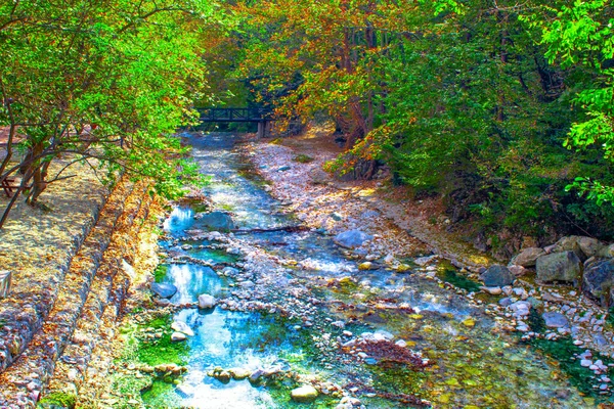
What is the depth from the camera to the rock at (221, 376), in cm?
769.9
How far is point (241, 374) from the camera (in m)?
7.75
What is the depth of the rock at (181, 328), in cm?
907.0
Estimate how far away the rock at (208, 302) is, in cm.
1000.0
